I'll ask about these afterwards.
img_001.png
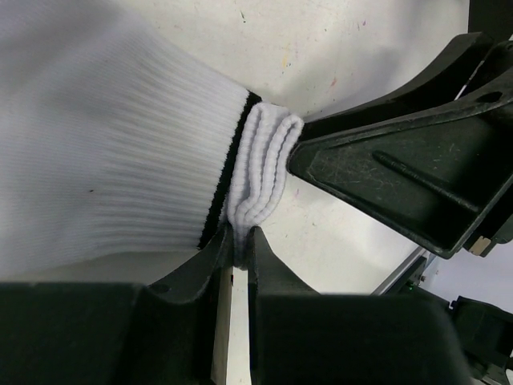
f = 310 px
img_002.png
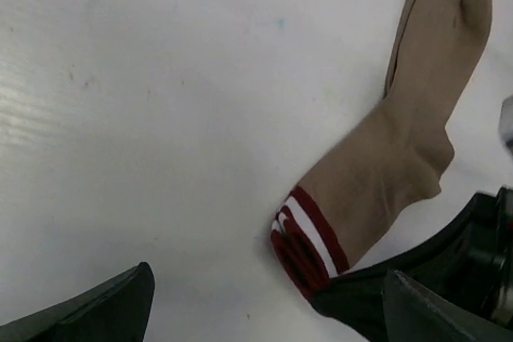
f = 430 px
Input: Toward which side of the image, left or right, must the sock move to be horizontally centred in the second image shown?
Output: left
